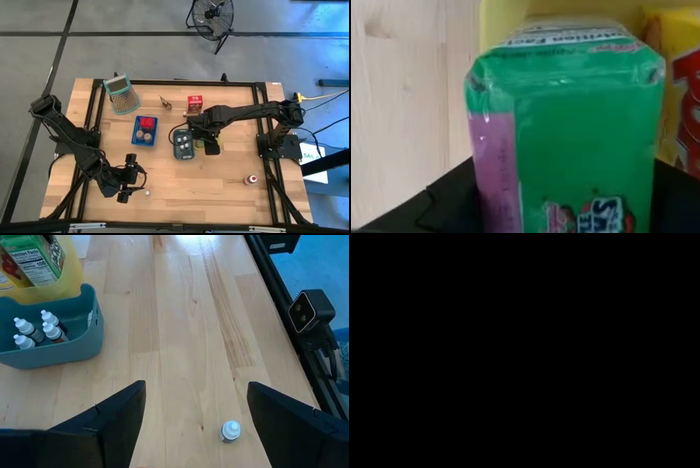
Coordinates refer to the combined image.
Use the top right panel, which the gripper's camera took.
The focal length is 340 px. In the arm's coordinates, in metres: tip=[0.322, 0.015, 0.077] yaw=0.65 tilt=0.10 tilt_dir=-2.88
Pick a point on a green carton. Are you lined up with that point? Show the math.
Green carton: at (564, 159)
Spot straight below the gripper: (563, 162)
Gap right in the picture ≈ 0.000 m
Gap up in the picture ≈ 0.019 m
Picture right, in the arm's axes = (cos(yaw), sin(yaw)) = (cos(0.65), sin(0.65)) = (0.796, 0.605)
Picture up, in the arm's axes = (-sin(yaw), cos(yaw)) = (-0.605, 0.796)
Move = gap right · picture right + gap up · picture up = 0.000 · (0.796, 0.605) + 0.019 · (-0.605, 0.796) = (-0.011, 0.015) m
New position = tip + move = (0.322, 0.015) + (-0.011, 0.015) = (0.311, 0.030) m
Length of the move = √((-0.011)² + 0.015²) = 0.019 m
Lined up (within 0.02 m)? 0.019 < 0.02, so yes
